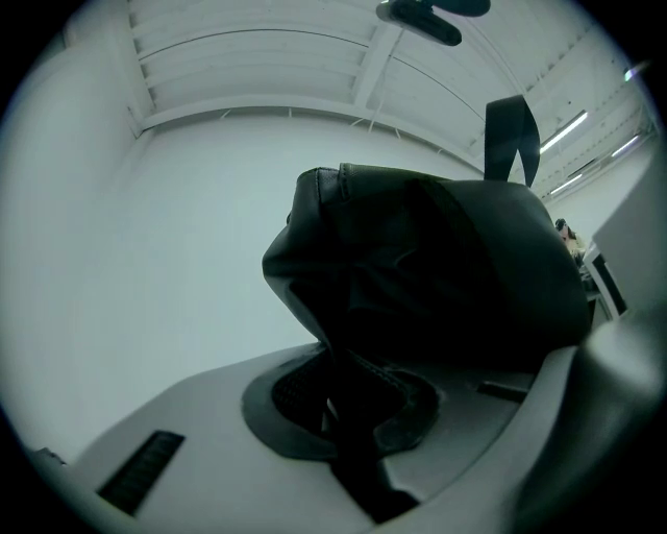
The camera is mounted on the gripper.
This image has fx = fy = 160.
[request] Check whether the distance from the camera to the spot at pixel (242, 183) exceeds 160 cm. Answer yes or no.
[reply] No
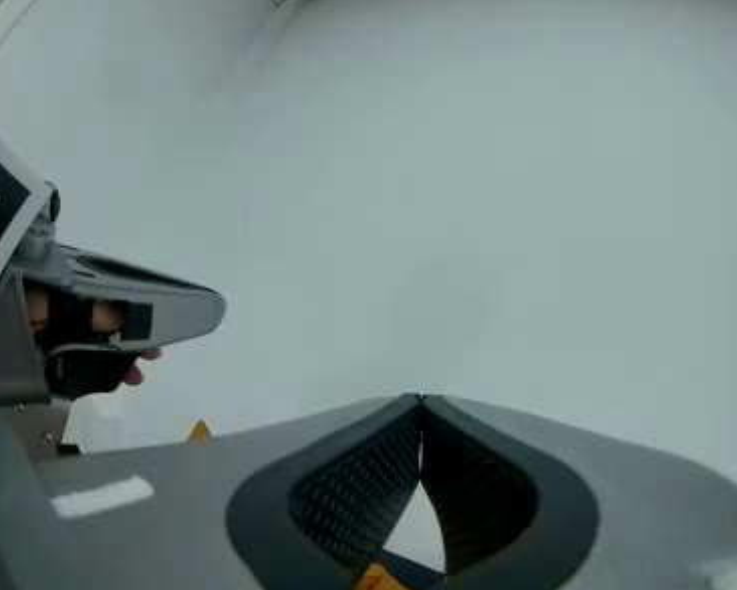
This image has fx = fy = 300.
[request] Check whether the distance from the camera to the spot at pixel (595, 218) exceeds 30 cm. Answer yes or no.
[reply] Yes
